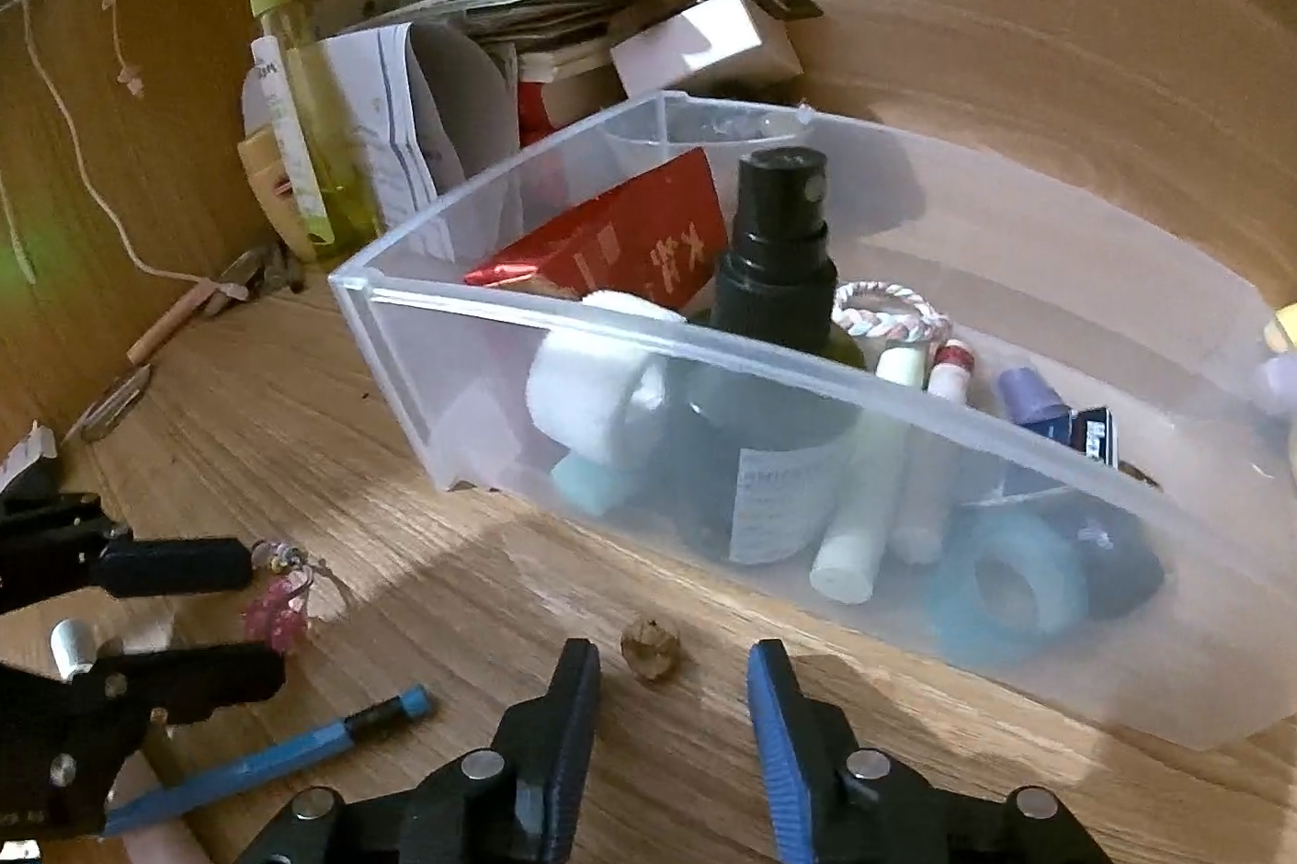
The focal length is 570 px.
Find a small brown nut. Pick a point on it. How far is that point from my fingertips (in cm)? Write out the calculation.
Where the fingertips would meet: at (673, 673), depth ≈ 12.9 cm
Small brown nut: at (648, 648), depth ≈ 13.0 cm
Forward = object depth - fingertip depth = 13.0 - 12.9 = 0.1 cm
Right of the fingertips ≈ -0.6 cm
Down from the fingertips ≈ -0.6 cm
Distance = sqrt(forward^2 + right^2 + down^2) = sqrt(0.1^2 + (-0.6)^2 + (-0.6)^2) = 0.9 cm
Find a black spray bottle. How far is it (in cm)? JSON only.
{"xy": [775, 275], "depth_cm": 8.5}
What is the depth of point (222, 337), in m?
0.253
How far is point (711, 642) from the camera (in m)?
0.135
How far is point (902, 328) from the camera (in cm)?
16.0
